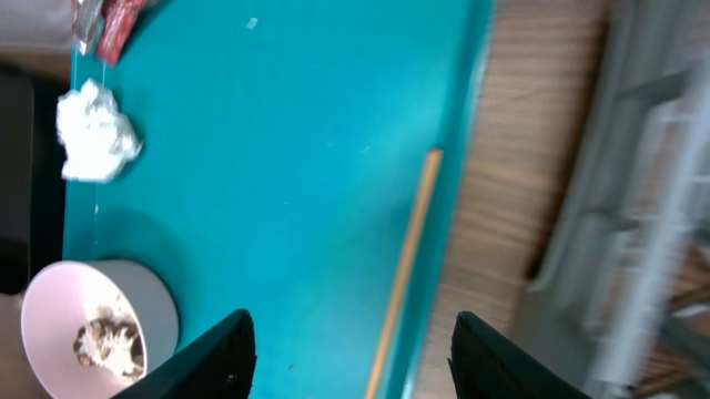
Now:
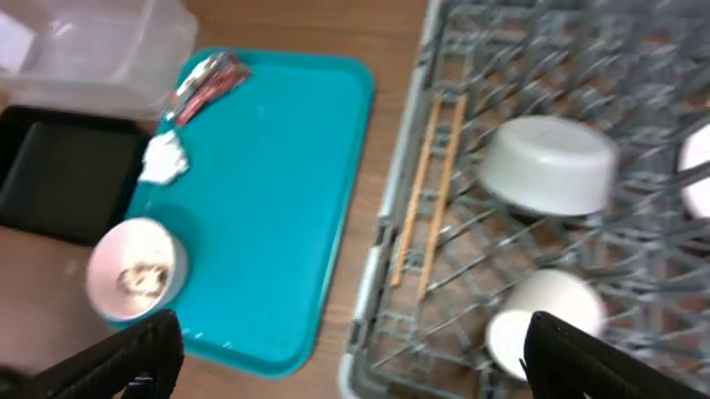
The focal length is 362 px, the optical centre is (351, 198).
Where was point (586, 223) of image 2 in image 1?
out of view
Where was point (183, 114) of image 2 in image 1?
[107, 41]
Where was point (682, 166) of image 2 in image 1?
out of view
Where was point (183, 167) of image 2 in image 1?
[131, 150]
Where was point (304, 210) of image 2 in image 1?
[360, 229]
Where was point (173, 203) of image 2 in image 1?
[131, 209]
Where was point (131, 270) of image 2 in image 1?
[91, 333]
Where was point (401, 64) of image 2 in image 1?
out of view
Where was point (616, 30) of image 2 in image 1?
out of view
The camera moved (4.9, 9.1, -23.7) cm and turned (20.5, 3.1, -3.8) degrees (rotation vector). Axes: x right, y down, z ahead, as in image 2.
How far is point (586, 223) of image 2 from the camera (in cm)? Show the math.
Match in image 1: out of view, so can't triangulate
Depth ≈ 37.3 cm
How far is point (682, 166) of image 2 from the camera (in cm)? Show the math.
Match in image 1: out of view, so can't triangulate
Depth ≈ 35.3 cm
